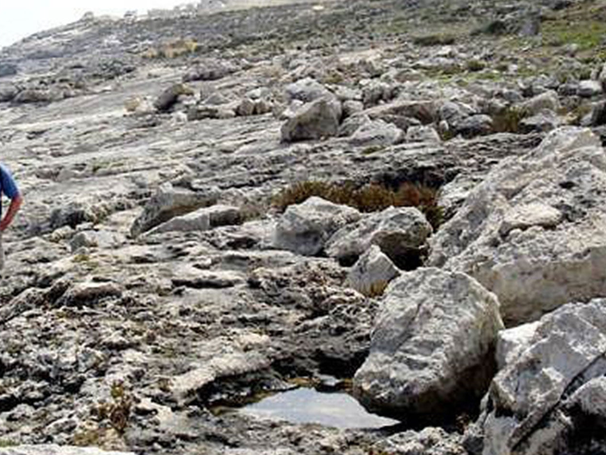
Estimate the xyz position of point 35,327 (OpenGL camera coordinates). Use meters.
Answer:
(-2.57, -0.96, -9.70)

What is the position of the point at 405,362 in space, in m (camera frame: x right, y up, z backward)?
(0.73, -0.97, -7.32)

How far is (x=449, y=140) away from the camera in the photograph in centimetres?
1656

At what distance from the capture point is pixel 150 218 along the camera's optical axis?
13.7m

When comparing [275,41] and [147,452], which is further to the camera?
[275,41]

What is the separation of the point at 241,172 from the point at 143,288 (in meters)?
6.03

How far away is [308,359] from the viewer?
28.3ft

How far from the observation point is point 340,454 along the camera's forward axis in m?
6.71

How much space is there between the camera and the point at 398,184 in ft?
46.7

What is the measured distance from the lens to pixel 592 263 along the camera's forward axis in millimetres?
8232

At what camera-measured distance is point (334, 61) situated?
34384 mm

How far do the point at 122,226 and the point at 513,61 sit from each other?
17.1 m

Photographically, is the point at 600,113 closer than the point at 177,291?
No

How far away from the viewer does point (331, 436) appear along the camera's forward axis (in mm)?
6976

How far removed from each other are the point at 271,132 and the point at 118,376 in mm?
12436

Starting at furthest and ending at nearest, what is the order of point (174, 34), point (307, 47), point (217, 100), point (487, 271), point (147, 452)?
point (174, 34) → point (307, 47) → point (217, 100) → point (487, 271) → point (147, 452)

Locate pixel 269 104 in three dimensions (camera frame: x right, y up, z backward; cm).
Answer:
(-78, 286, -2376)

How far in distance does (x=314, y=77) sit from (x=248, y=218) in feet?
51.0

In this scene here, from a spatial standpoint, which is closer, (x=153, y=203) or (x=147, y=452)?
(x=147, y=452)

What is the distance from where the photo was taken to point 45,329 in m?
9.60

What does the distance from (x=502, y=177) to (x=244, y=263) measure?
2.98 metres

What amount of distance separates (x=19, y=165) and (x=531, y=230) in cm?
1635

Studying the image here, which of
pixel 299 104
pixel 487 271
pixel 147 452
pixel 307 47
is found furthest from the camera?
pixel 307 47
